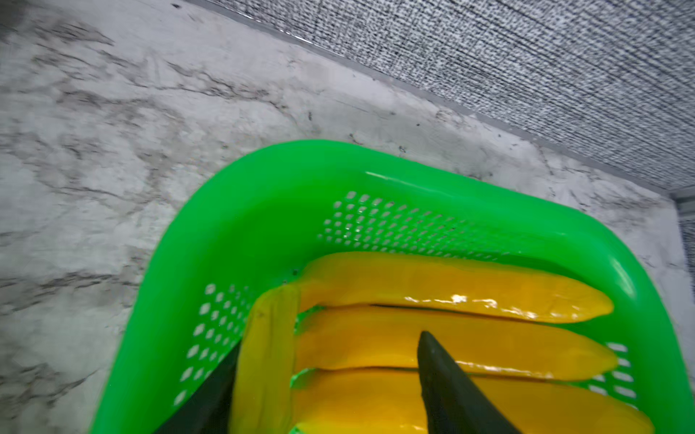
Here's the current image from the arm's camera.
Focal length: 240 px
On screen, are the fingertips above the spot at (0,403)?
yes
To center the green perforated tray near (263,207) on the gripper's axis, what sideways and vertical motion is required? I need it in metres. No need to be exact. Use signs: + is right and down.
(-0.03, -0.04)
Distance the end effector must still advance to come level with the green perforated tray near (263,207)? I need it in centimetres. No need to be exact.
3
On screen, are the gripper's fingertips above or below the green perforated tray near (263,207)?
below
